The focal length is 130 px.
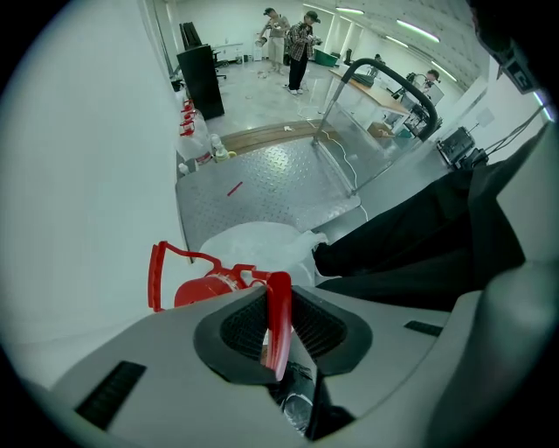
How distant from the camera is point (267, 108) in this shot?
6.046ft

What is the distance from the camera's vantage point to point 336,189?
81.4 cm

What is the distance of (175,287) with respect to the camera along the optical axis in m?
0.424

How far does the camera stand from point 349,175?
1102 millimetres

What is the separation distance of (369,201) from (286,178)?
2.573 ft

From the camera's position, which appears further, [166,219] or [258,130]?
[258,130]

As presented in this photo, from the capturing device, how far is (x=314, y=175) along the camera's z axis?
83.3cm

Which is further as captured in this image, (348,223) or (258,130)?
(258,130)

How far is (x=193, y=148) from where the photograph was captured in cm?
94.2

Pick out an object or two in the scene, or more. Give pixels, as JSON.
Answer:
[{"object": "red handle", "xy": [278, 305]}]

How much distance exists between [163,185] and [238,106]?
224.8 cm

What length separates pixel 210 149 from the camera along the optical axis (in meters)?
1.078

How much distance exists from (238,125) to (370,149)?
185.1cm

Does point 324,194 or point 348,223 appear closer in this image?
point 324,194

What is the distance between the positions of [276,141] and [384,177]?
4.236ft

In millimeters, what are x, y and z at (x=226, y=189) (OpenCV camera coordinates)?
(-319, -207, 760)

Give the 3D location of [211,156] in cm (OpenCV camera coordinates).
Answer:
(-65.5, -65.6, 112.5)

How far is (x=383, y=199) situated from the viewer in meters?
1.043
